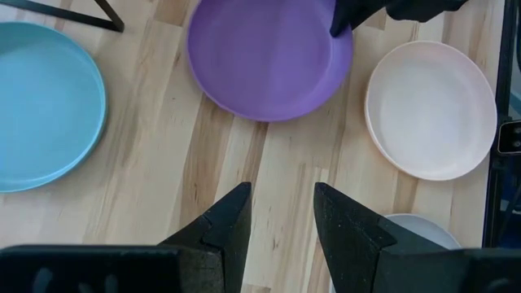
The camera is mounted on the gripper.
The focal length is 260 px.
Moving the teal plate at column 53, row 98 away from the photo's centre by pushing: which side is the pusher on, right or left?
Right.
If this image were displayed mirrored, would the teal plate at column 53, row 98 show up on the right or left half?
Right.
